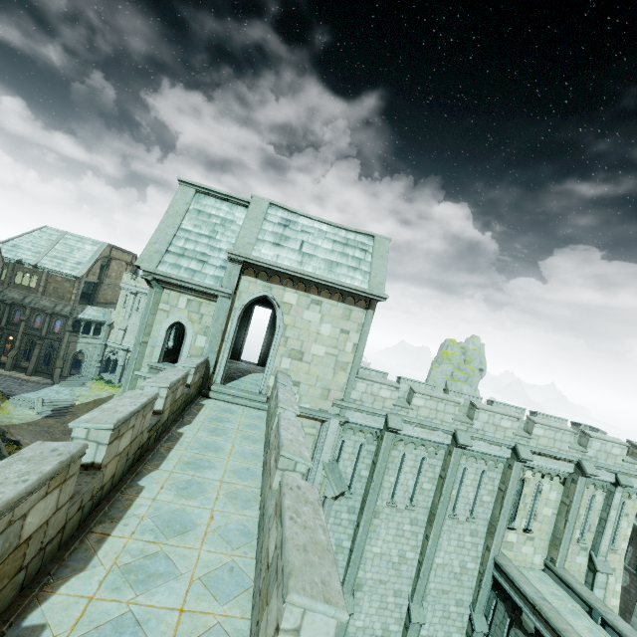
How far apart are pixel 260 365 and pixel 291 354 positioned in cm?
707

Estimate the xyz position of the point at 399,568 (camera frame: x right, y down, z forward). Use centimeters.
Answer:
(378, 1165, 1483)

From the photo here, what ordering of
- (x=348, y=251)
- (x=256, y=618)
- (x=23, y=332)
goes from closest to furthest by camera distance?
(x=256, y=618)
(x=348, y=251)
(x=23, y=332)

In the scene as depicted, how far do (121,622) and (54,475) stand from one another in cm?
195

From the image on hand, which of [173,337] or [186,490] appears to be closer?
[186,490]

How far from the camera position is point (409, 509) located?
14891mm

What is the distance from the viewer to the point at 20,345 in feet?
142

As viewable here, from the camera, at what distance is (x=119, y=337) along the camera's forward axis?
4816cm

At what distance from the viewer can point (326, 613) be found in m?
2.99

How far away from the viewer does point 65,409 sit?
38.3 m

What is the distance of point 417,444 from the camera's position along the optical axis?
1493cm

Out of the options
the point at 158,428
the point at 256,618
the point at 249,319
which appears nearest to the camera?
the point at 256,618

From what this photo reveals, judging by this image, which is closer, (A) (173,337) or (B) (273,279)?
(B) (273,279)

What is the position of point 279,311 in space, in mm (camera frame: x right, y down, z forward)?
(-1691, -321, 13695)

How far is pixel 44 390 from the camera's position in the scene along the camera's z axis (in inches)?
1598

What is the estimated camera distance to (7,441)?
2870 cm

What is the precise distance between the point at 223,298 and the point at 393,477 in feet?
36.8

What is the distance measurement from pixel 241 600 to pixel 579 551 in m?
20.4

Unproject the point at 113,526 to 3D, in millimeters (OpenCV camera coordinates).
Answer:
(-3359, 3408, 5230)

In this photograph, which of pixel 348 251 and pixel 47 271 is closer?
pixel 348 251

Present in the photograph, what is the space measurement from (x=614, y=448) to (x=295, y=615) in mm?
20585

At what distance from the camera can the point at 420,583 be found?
14602mm

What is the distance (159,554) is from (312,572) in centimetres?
305
